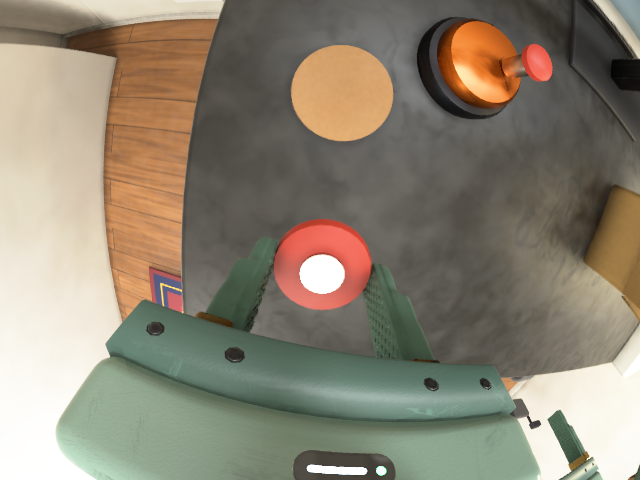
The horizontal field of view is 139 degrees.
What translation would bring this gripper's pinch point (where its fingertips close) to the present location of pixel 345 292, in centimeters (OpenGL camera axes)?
(1.4, -1.5, 0.2)

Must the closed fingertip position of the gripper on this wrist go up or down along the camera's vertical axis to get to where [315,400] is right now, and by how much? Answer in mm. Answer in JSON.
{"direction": "down", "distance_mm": 19}

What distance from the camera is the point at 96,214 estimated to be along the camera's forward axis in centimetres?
96.6

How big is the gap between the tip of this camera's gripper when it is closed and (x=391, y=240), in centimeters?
13.5

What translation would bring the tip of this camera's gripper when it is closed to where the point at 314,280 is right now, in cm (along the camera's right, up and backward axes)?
(-0.4, -0.7, 0.9)

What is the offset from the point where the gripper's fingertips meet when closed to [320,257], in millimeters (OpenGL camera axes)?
(-1, 6, 14)

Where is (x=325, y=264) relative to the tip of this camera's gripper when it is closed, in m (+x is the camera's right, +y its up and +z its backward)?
(0.002, 0.002, 0.013)

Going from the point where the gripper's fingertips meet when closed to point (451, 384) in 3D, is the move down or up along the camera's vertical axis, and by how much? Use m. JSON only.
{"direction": "down", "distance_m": 0.025}

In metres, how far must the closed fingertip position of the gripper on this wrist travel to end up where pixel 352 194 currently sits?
0.115

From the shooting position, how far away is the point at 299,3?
0.171 meters

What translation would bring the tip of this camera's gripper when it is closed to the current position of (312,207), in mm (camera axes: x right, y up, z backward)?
(-8, 46, -100)

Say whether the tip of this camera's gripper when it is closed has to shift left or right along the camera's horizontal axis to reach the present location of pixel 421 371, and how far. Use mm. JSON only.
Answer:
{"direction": "right", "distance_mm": 27}

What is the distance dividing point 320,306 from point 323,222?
52mm

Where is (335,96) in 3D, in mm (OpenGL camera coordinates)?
(13, 124, -206)

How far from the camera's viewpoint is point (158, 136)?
897mm

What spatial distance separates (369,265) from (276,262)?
2.01 inches

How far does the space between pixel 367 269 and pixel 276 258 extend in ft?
0.166

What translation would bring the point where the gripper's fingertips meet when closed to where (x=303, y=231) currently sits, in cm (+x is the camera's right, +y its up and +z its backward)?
(-1.0, 1.9, 1.6)

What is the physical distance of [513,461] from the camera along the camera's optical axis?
34 millimetres

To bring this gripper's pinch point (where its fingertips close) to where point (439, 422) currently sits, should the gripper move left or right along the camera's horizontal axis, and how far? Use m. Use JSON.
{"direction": "right", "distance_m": 0.027}
